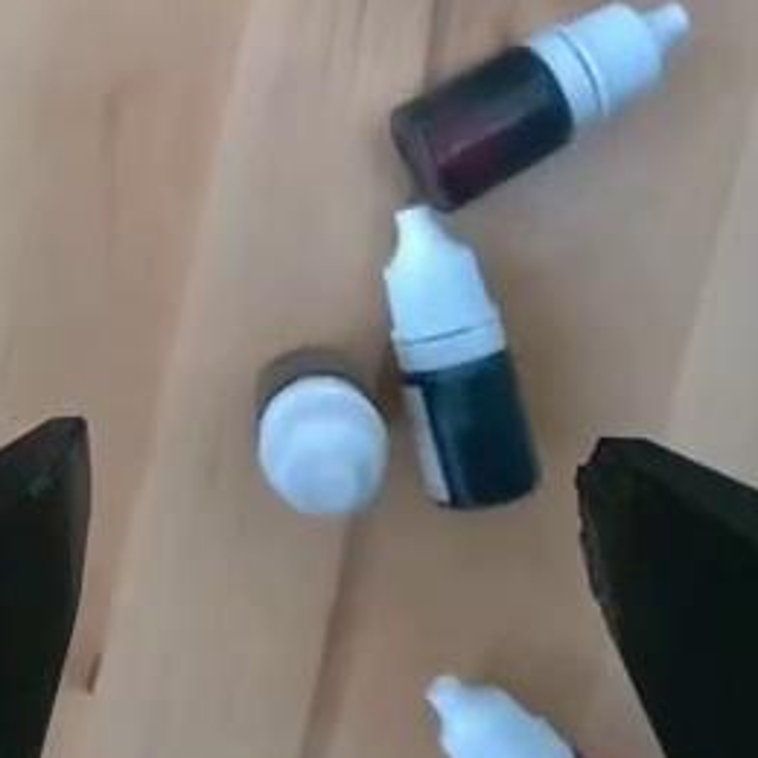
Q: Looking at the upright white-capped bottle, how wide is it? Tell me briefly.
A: It's about 19 mm across.
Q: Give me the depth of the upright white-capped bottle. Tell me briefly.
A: Somewhere near 134 mm.
